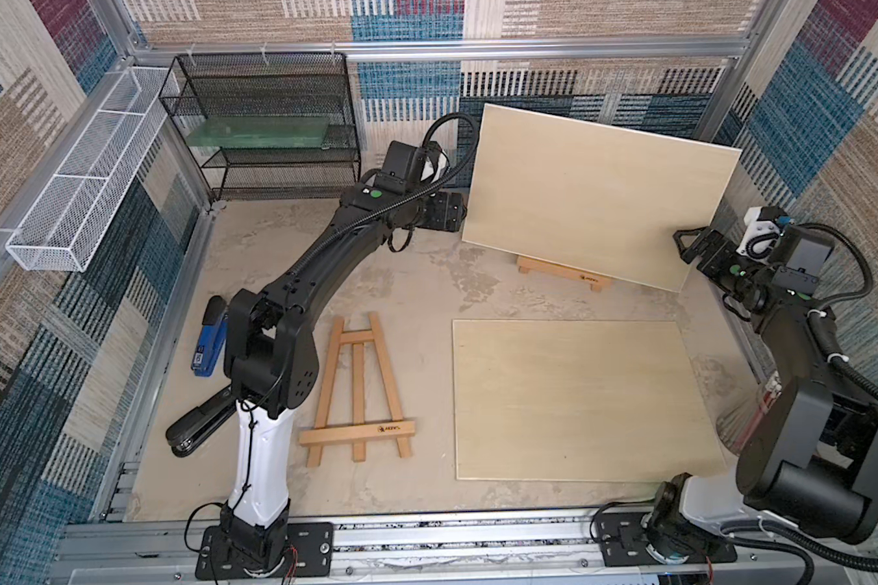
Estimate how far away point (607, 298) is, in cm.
103.7
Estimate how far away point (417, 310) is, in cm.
102.4
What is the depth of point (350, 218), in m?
0.645
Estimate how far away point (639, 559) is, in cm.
73.7
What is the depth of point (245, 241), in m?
1.133
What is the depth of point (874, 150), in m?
0.720
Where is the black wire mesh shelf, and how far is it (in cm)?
(251, 122), 108.4 cm
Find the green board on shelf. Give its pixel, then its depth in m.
(216, 130), 1.003 m
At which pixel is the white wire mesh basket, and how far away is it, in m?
(67, 215), 0.732 m
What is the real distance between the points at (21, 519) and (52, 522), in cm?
7.0
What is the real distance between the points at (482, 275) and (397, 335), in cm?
23.0
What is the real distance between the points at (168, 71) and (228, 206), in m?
0.392
